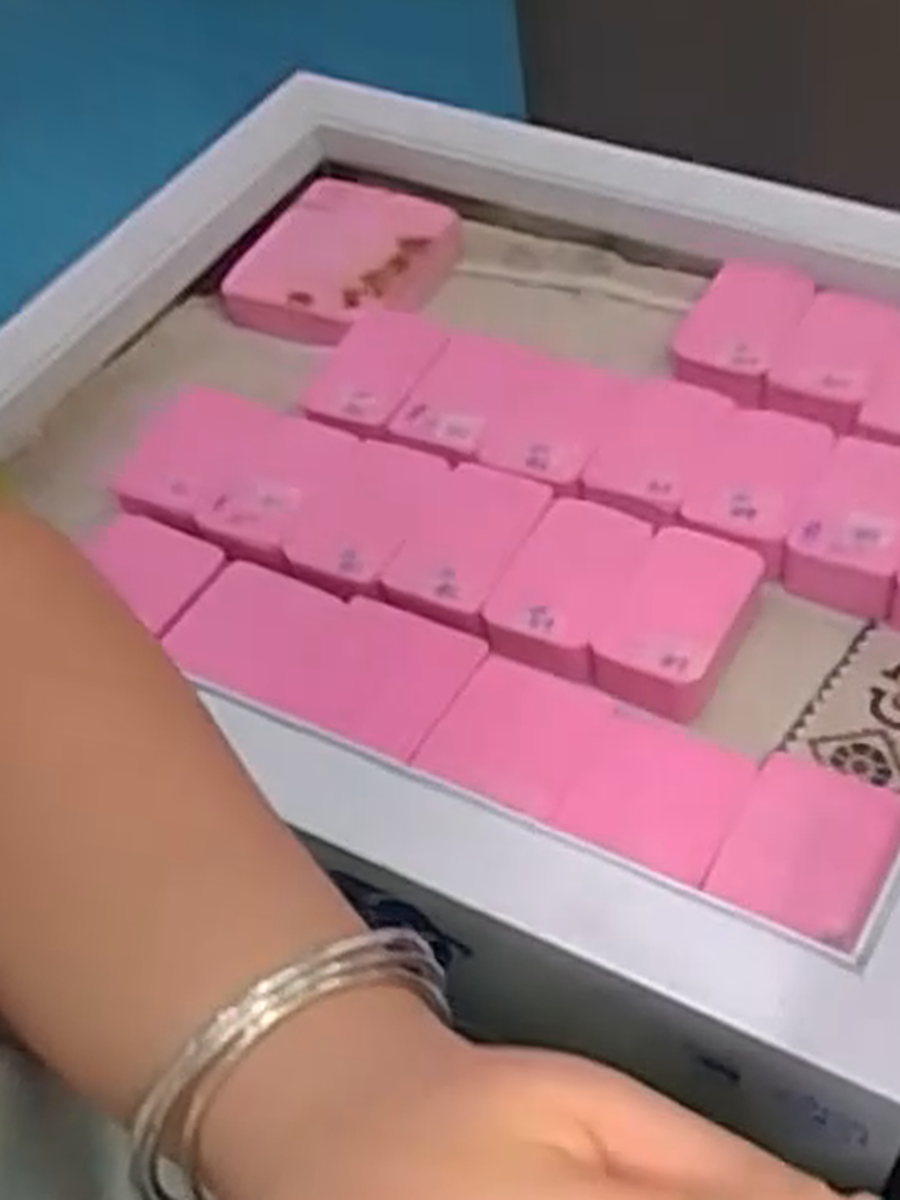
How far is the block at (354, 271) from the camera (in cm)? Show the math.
Edge pixels: (230, 265), (451, 265)
Physical size ≈ 11.2 cm
Apparent size = 451 − 230 = 221 px
Focal length ≈ 1310 px
Distance from the camera = focal length × physical size ÷ apparent size = 1310 × 11.2 ÷ 221 = 66.4 cm
